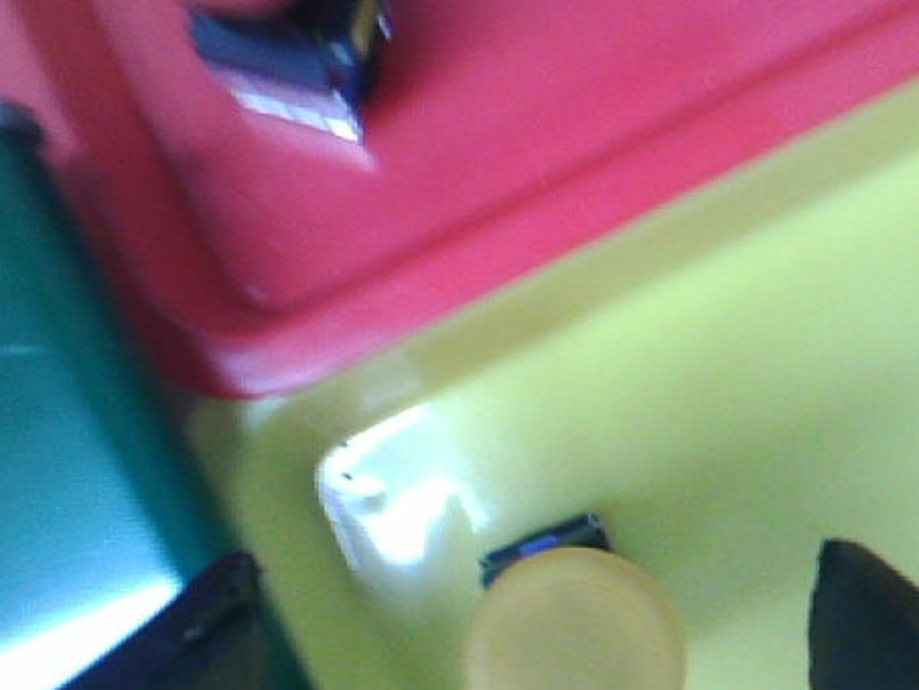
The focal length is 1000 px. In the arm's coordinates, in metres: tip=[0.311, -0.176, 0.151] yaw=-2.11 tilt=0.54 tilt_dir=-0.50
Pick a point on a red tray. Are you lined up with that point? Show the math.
Red tray: at (609, 45)
Going straight down, the gripper lands at: (566, 596)
Error right in the image ~ 0.014 m
Error up in the image ~ 0.134 m
Image right, in the arm's axes = (cos(yaw), sin(yaw)) = (cos(-2.11), sin(-2.11)) = (-0.513, -0.858)
Image up, in the arm's axes = (-sin(yaw), cos(yaw)) = (0.858, -0.513)
Move = error right * image right + error up * image up = 0.014 * (-0.513, -0.858) + 0.134 * (0.858, -0.513) = (0.108, -0.081) m
New position = tip + move = (0.311, -0.176) + (0.108, -0.081) = (0.419, -0.257) m
Distance to move = sqrt(0.108**2 + (-0.081)**2) = 0.135 m
Lined up (within 0.02 m)? 0.135 >= 0.02, so no
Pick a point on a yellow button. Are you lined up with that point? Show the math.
Yellow button: at (573, 638)
Going straight down, the gripper lands at: (566, 596)
Error right in the image ~ 0.001 m
Error up in the image ~ -0.008 m
Image right, in the arm's axes = (cos(yaw), sin(yaw)) = (cos(-2.11), sin(-2.11)) = (-0.513, -0.858)
Image up, in the arm's axes = (-sin(yaw), cos(yaw)) = (0.858, -0.513)
Move = error right * image right + error up * image up = 0.001 * (-0.513, -0.858) + (-0.008) * (0.858, -0.513) = (-0.007, 0.003) m
New position = tip + move = (0.311, -0.176) + (-0.007, 0.003) = (0.304, -0.173) m
Distance to move = sqrt((-0.007)**2 + 0.003**2) = 0.008 m
Lined up (within 0.02 m)? 0.008 < 0.02, so yes
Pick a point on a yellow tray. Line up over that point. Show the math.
Yellow tray: at (901, 339)
Going straight down, the gripper lands at: (566, 596)
Error right in the image ~ 0.085 m
Error up in the image ~ 0.057 m
Image right, in the arm's axes = (cos(yaw), sin(yaw)) = (cos(-2.11), sin(-2.11)) = (-0.513, -0.858)
Image up, in the arm's axes = (-sin(yaw), cos(yaw)) = (0.858, -0.513)
Move = error right * image right + error up * image up = 0.085 * (-0.513, -0.858) + 0.057 * (0.858, -0.513) = (0.005, -0.102) m
New position = tip + move = (0.311, -0.176) + (0.005, -0.102) = (0.316, -0.278) m
Distance to move = sqrt(0.005**2 + (-0.102)**2) = 0.102 m
Lined up before moving (within 0.02 m)? 0.102 >= 0.02, so no
